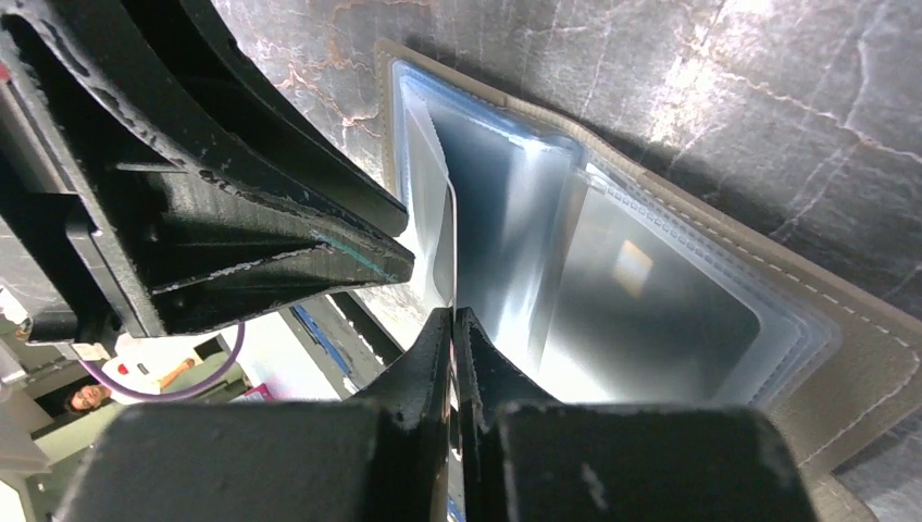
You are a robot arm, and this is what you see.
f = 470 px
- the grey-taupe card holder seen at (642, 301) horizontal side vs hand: right
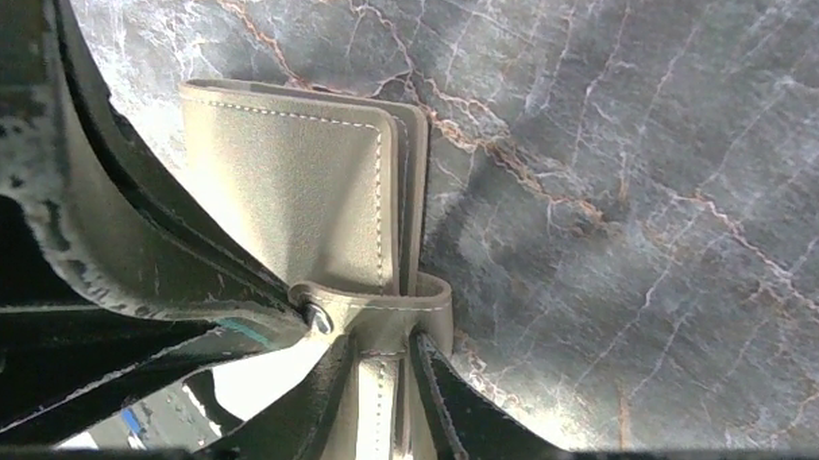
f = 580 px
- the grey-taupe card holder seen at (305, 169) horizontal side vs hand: left
